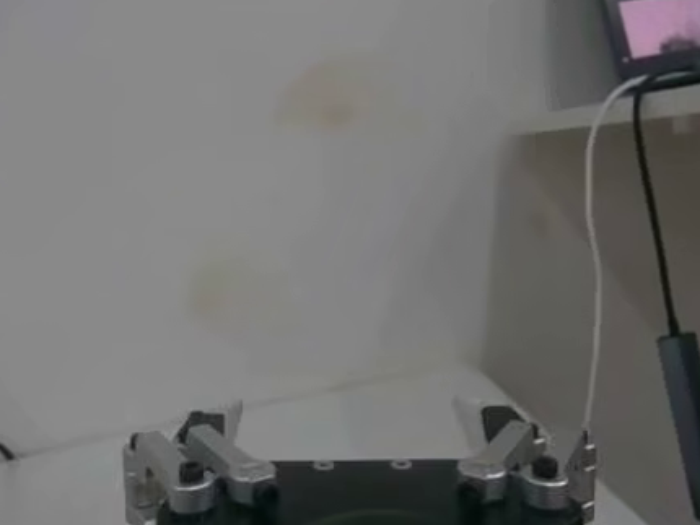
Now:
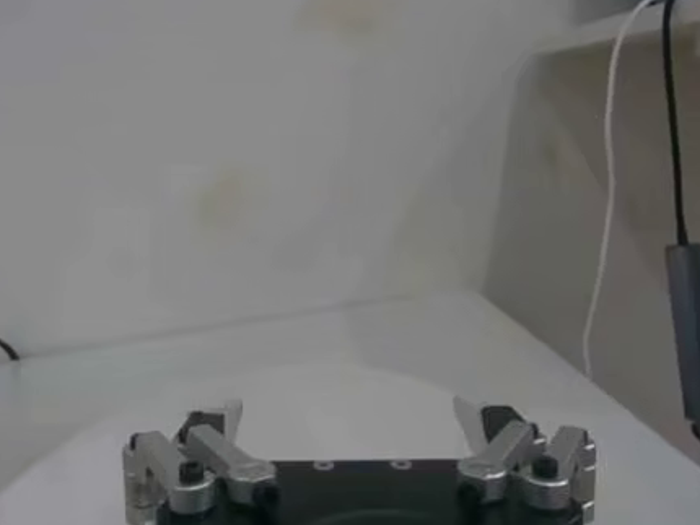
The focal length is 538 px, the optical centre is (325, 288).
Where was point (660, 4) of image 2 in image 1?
[630, 97]
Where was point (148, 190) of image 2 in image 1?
[141, 286]
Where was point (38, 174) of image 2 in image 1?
[32, 276]
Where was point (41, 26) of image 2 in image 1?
[34, 136]
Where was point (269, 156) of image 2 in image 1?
[259, 246]
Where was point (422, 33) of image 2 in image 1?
[403, 121]
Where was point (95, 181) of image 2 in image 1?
[88, 279]
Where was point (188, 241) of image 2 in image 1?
[181, 333]
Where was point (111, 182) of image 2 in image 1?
[104, 280]
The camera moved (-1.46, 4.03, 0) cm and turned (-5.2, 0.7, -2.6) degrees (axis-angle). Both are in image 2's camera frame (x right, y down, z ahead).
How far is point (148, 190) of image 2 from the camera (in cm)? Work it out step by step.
In image 1: (141, 286)
Lens distortion: small
Without the rotation = (141, 286) rotated by (5.2, -0.7, 2.6) degrees = (134, 228)
Disparity in y = 228 - 190 = 38 px
Pixels from centre = 228 - 288 = -60 px
Depth = (focal length · move down - pixels from centre · move ahead) / disparity = (538 · 4.03 - (-60) · 0) / 38 = (2168.14 - 0) / 38 = 2168.14 / 38 = 57.1 cm
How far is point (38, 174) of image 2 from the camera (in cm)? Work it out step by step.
In image 1: (32, 276)
Lens distortion: small
Without the rotation = (32, 276) rotated by (5.2, -0.7, 2.6) degrees = (23, 213)
Disparity in y = 213 - 174 = 39 px
Pixels from centre = 213 - 288 = -75 px
Depth = (focal length · move down - pixels from centre · move ahead) / disparity = (538 · 4.03 - (-75) · 0) / 39 = (2168.14 - 0) / 39 = 2168.14 / 39 = 55.6 cm
